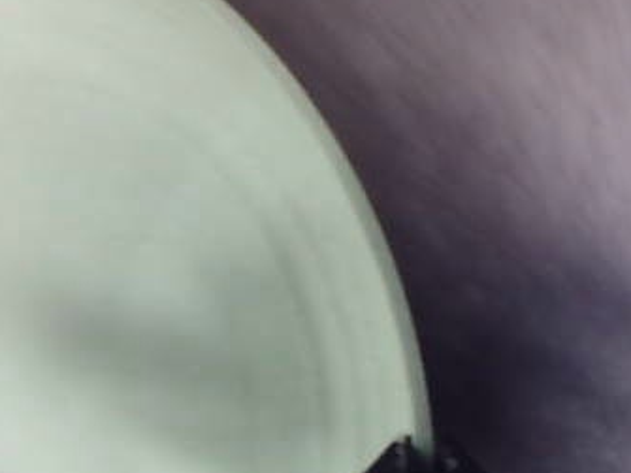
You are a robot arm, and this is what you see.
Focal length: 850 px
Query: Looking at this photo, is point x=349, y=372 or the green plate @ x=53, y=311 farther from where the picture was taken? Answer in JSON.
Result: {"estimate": "green plate @ x=53, y=311"}
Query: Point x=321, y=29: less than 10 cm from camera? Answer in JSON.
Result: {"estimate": false}
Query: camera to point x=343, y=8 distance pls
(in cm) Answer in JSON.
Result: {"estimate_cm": 17.6}
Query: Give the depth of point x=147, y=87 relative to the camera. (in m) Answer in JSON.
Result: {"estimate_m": 0.171}
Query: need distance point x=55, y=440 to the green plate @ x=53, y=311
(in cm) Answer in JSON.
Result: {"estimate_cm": 2.8}
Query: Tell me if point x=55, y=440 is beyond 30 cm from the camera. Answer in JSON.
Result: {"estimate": false}
